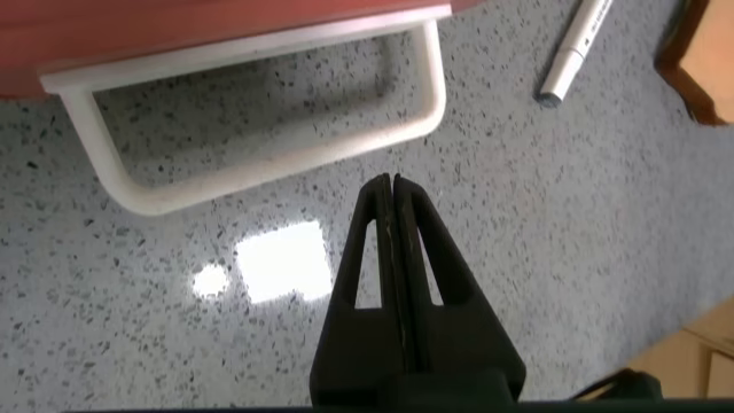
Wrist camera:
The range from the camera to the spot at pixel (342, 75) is 20.0 cm.
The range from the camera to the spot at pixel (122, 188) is 13.2 cm.
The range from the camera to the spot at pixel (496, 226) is 26.8 cm.
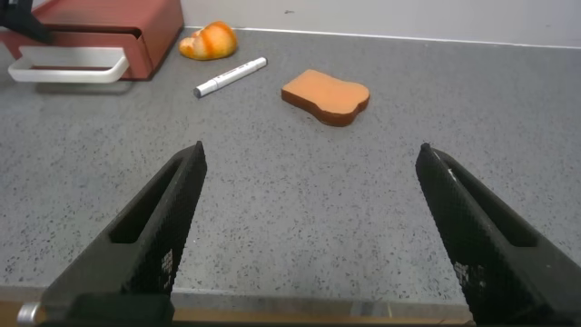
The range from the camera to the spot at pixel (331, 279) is 26.0 cm.
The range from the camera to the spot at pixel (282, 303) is 24.9 cm.
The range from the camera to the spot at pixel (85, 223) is 29.0 cm.
